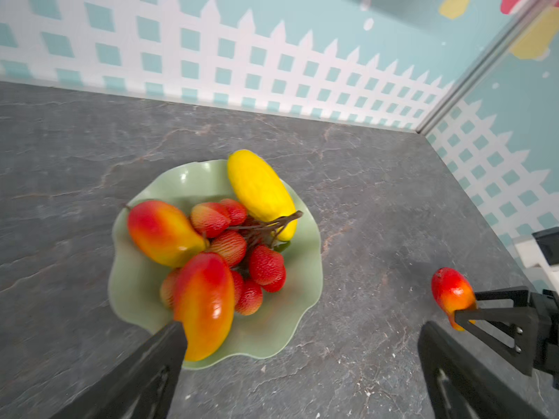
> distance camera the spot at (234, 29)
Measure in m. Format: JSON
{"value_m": 0.411}
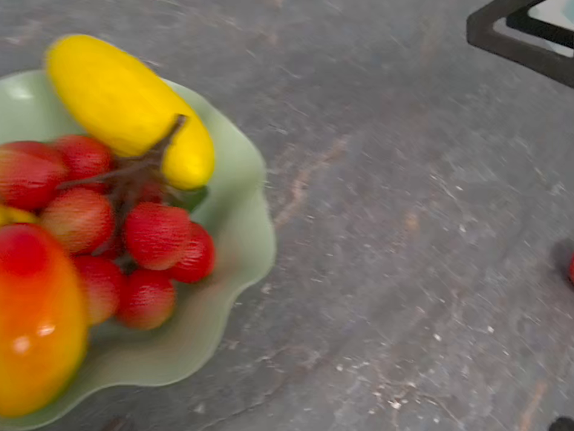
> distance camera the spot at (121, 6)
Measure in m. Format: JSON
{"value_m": 0.457}
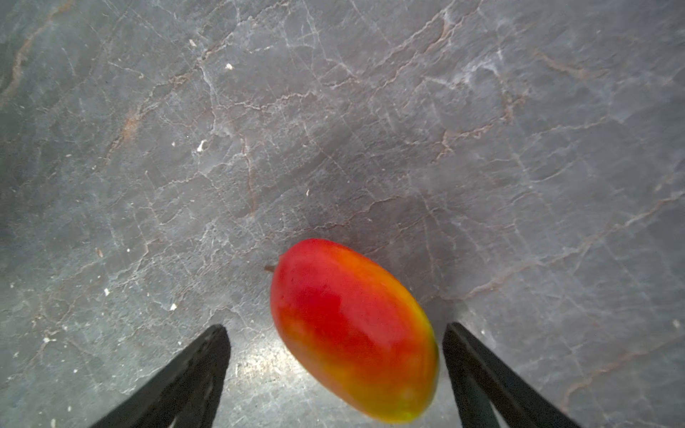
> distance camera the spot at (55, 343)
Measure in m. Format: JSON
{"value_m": 0.168}
